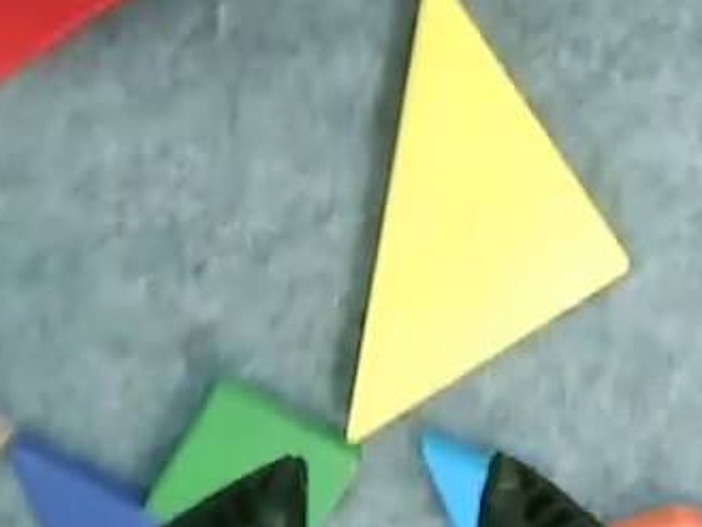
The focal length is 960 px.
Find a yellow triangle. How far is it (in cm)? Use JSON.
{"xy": [472, 244], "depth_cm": 18.9}
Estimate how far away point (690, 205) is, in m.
0.195
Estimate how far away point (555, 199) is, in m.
0.186
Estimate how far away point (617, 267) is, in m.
0.190
